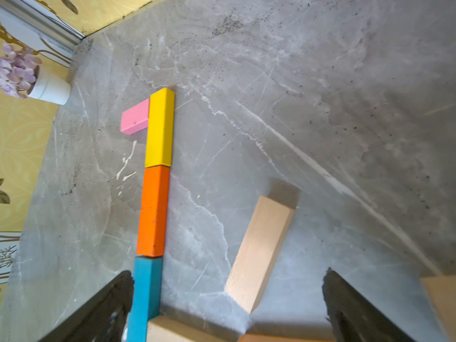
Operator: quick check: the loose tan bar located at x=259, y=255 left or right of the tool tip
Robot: Right.
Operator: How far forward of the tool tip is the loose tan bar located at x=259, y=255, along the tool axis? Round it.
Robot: 4 cm.
